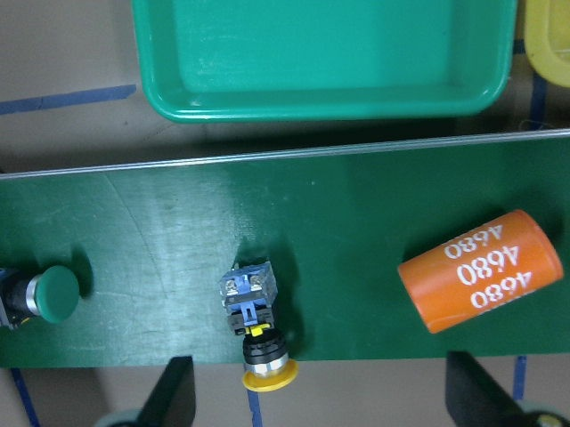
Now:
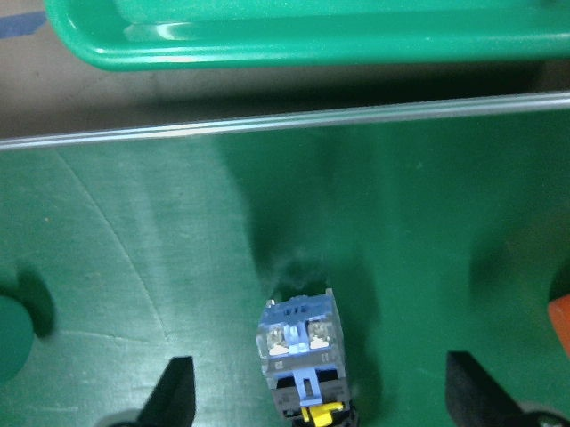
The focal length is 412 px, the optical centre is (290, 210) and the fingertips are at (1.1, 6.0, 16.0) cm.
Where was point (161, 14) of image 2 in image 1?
[210, 89]
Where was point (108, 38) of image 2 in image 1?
[177, 104]
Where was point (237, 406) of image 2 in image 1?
[211, 344]
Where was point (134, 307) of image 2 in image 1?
[146, 275]
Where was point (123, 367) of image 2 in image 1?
[136, 317]
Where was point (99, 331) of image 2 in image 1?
[121, 292]
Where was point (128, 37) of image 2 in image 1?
[189, 103]
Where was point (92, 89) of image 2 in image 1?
[162, 133]
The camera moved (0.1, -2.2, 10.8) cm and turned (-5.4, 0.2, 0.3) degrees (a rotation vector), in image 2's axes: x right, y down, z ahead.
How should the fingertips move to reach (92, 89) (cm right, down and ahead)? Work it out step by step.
In image 1: (162, 133)
Lens distortion: small
Corrected for the turn = (162, 133) rotated by (5.4, -0.2, -0.3) degrees = (157, 93)
Disparity in x = 157 - 92 = 65 px
Pixels from centre = 157 - 290 = -133 px
Depth = (focal length × move right - pixels from centre × move ahead) / disparity = (412 × 0.1 - (-133) × 10.8) / 65 = (41.2 - (-1436.4)) / 65 = 1477.6 / 65 = 22.7 cm
Right of the camera = (x - centre x) × depth / focal length = (92 - 290) × 22.7 / 412 = -10.9 cm
Down from the camera = (y - centre y) × depth / focal length = (89 - 210) × 22.7 / 412 = -6.7 cm
Offset = (right, down, depth) - fingertips = (-10.9, -6.7, 22.7) - (1.1, 6.0, 16.0) = (-12.0, -12.7, 6.7) cm
Would closing now pinch that exact spot? no
